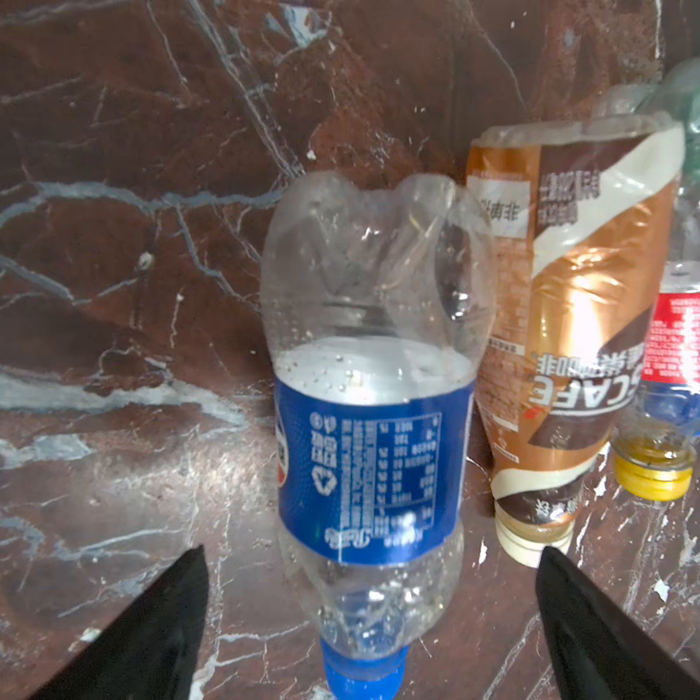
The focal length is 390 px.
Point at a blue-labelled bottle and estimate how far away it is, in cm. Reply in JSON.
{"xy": [375, 263], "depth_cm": 8.5}
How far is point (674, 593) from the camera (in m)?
0.30
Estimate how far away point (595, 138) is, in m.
0.09
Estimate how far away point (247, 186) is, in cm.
12.0
